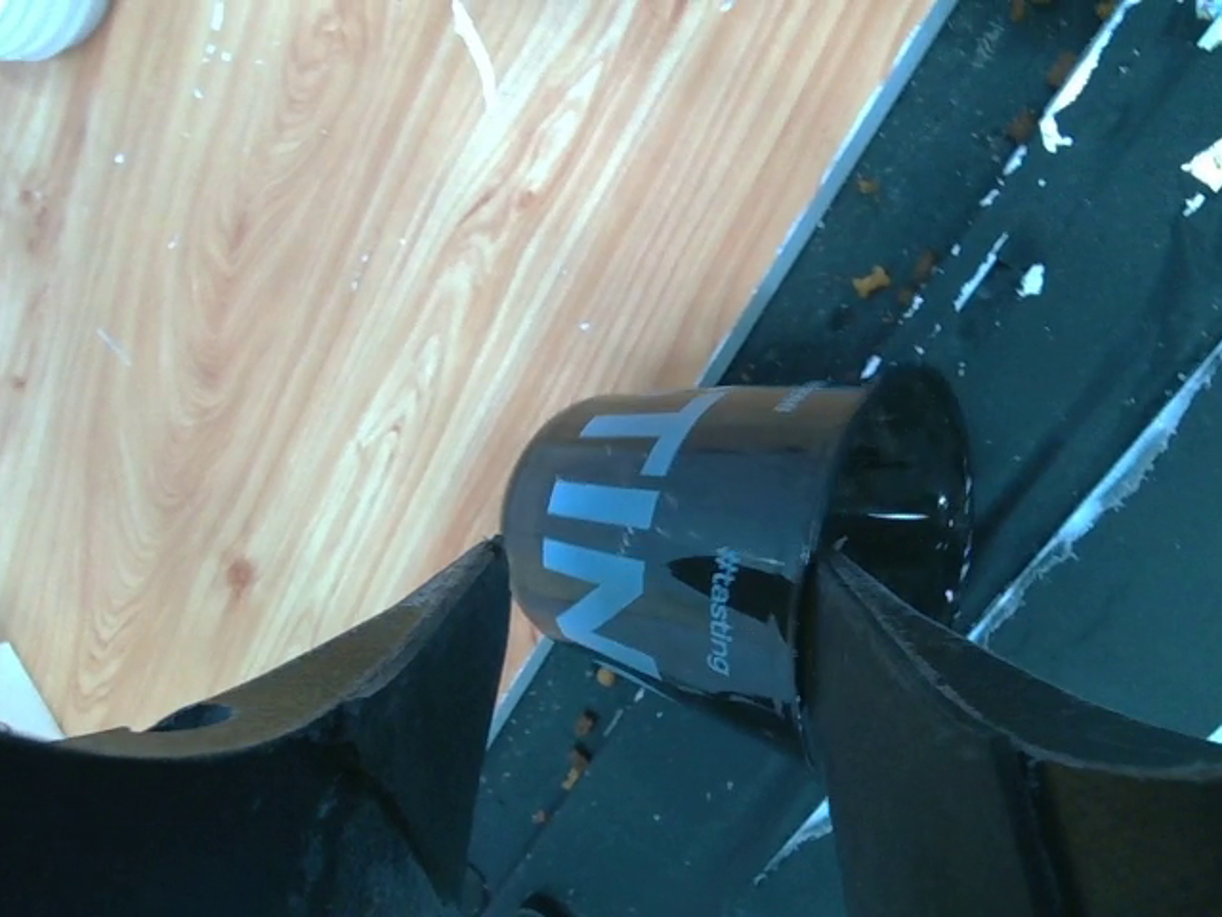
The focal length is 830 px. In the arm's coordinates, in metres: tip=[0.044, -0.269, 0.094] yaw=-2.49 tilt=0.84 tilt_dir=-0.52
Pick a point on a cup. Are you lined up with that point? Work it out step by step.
Cup: at (684, 491)
Spot straight below the gripper: (665, 557)
Gap right in the picture ≈ 0.002 m
Gap up in the picture ≈ 0.012 m
Picture right, in the arm's axes = (cos(yaw), sin(yaw)) = (cos(-2.49), sin(-2.49)) = (-0.795, -0.606)
Picture up, in the arm's axes = (-sin(yaw), cos(yaw)) = (0.606, -0.795)
Move = gap right × picture right + gap up × picture up = 0.002 × (-0.795, -0.606) + 0.012 × (0.606, -0.795) = (0.006, -0.011) m
Target = tip + move = (0.044, -0.269) + (0.006, -0.011) = (0.050, -0.280) m
Distance to move = √(0.006² + (-0.011)²) = 0.013 m
Lined up (within 0.02 m)? 0.013 < 0.02, so yes
